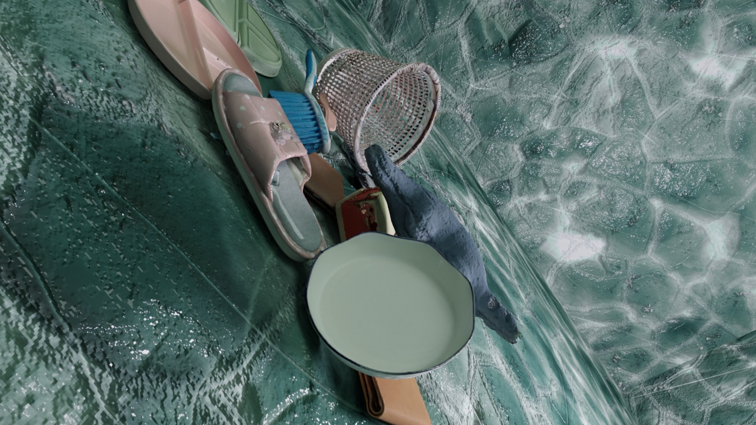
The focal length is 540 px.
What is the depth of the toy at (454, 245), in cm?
80.7
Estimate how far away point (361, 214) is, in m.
0.839
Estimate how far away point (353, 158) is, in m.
1.103
